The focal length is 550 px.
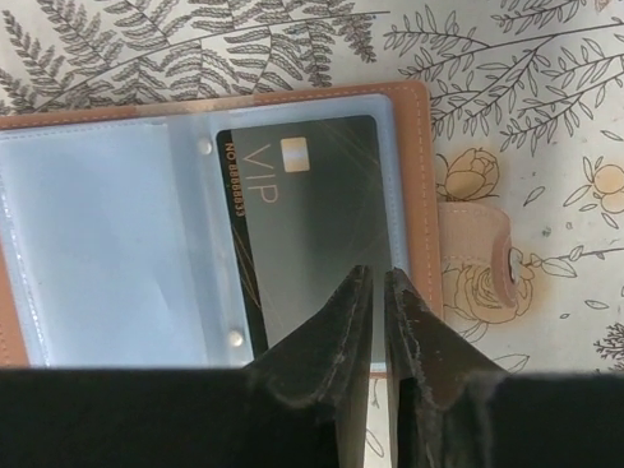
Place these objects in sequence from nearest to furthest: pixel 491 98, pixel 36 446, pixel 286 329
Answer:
1. pixel 36 446
2. pixel 491 98
3. pixel 286 329

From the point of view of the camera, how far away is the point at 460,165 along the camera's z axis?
0.587 ft

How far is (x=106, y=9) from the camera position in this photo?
199 millimetres

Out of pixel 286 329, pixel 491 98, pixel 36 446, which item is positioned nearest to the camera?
pixel 36 446

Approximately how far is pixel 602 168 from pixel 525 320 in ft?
0.190

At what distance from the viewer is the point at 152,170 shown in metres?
0.190

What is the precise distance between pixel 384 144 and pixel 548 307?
8.0 centimetres

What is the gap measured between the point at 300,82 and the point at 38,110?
102 millimetres

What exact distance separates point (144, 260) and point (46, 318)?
38 mm

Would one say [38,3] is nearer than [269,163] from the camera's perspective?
No

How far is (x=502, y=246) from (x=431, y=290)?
28 mm

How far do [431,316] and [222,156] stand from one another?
10.7cm

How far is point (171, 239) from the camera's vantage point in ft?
0.643

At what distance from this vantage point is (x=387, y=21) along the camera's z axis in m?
0.174

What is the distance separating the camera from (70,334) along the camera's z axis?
7.94 inches

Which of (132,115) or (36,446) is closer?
(36,446)

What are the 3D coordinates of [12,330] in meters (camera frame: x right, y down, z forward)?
(-0.101, 0.033, 0.202)

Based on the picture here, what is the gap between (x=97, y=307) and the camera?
200 mm

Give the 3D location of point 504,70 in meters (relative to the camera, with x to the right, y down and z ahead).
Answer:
(0.061, -0.052, 0.167)

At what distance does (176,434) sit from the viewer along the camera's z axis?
0.035 meters

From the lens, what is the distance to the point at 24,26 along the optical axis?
0.209 meters

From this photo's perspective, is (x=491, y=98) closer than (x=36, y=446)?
No

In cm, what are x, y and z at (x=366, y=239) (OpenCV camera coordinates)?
(1.9, 0.2, 18.3)
